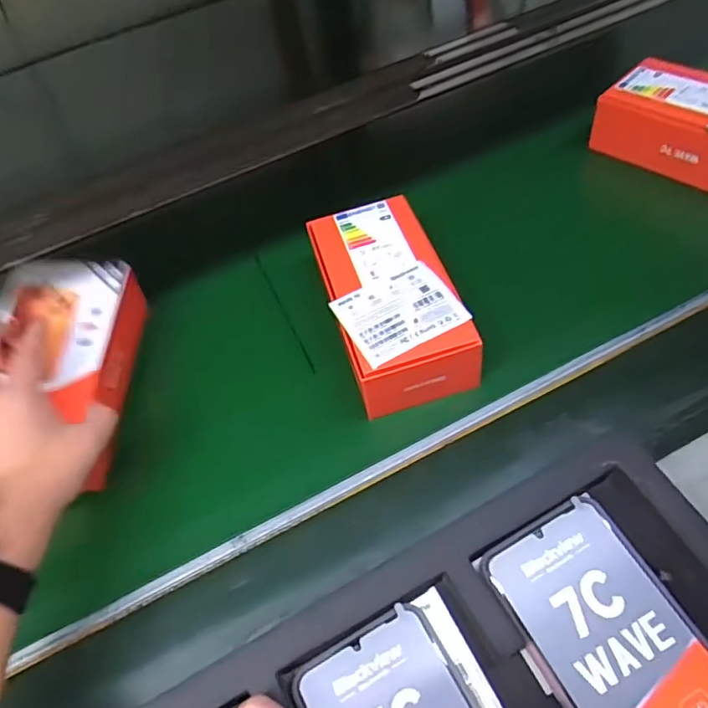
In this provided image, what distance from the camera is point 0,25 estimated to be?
121.9cm

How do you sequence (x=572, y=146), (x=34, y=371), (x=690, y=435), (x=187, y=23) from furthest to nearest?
(x=187, y=23) → (x=572, y=146) → (x=690, y=435) → (x=34, y=371)

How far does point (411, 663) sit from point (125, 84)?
4.314 ft

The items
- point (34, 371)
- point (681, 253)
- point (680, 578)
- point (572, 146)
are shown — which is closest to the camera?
point (680, 578)

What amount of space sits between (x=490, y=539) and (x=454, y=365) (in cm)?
14.5

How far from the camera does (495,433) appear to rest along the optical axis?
429mm

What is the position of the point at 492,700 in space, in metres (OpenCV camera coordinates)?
(0.071, 0.178, 0.294)

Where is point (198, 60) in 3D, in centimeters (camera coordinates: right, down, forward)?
(-33.4, -63.1, 123.2)

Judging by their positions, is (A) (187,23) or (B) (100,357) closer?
(B) (100,357)

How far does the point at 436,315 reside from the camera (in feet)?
1.394

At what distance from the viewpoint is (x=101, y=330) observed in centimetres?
44.8

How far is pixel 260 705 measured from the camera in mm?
269

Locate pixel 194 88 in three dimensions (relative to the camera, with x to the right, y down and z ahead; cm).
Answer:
(-35.0, -58.3, 125.6)

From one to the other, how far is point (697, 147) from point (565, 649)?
0.497m

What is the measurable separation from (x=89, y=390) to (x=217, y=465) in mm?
110

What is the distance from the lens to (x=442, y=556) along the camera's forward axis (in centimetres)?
31.0

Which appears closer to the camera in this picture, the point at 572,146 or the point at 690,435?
the point at 690,435

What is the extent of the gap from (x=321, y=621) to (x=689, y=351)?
13.81 inches

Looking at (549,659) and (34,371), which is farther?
(34,371)

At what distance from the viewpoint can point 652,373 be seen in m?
0.448

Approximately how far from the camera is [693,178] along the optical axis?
1.885 feet

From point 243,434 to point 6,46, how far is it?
1.258m

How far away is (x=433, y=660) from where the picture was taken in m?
0.294
